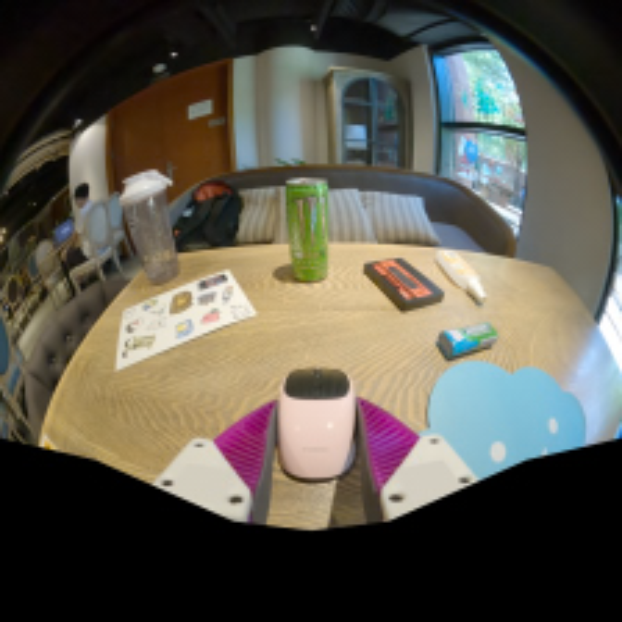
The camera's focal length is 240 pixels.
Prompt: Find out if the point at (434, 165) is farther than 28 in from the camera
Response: yes

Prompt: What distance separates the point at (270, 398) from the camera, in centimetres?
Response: 21.3 cm

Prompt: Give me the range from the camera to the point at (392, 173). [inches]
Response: 45.6 in

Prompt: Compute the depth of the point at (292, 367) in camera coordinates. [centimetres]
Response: 24.2 cm

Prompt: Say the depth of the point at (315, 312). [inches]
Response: 12.3 in

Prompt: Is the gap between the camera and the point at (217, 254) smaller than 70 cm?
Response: yes

